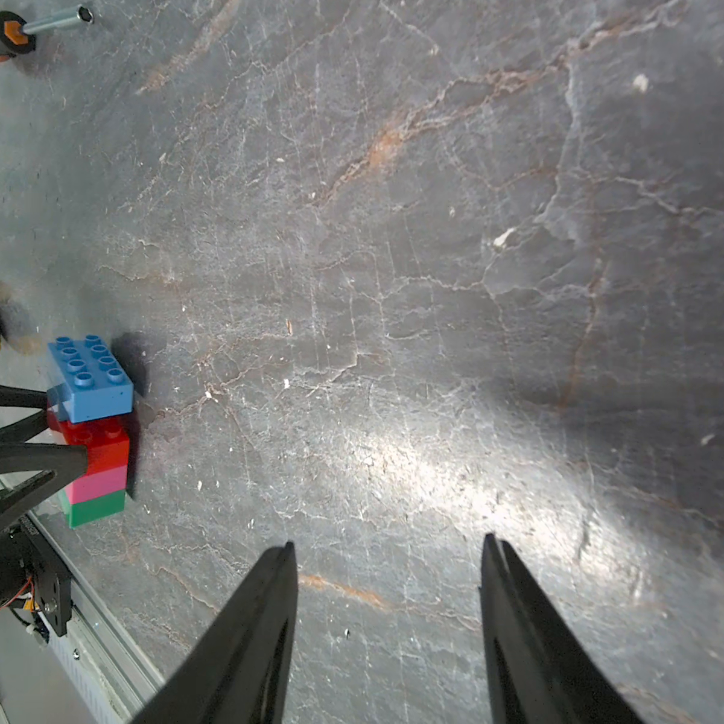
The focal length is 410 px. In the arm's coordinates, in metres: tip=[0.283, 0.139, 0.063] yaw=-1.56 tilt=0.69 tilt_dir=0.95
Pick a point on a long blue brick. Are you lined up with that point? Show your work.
Long blue brick: at (90, 393)
Going straight down, the gripper lands at: (473, 496)
Error right in the picture: about -0.237 m
Error up in the picture: about 0.013 m
Picture right, in the arm's axes = (cos(yaw), sin(yaw)) = (cos(-1.56), sin(-1.56)) = (0.011, -1.000)
Picture up, in the arm's axes = (-sin(yaw), cos(yaw)) = (1.000, 0.011)
Move = error right * picture right + error up * picture up = -0.237 * (0.011, -1.000) + 0.013 * (1.000, 0.011) = (0.010, 0.237) m
Goal = tip + move = (0.283, 0.139) + (0.010, 0.237) = (0.293, 0.376) m
Distance to move = sqrt(0.010^2 + 0.237^2) = 0.237 m
Lined up (within 0.02 m)? 0.237 >= 0.02, so no
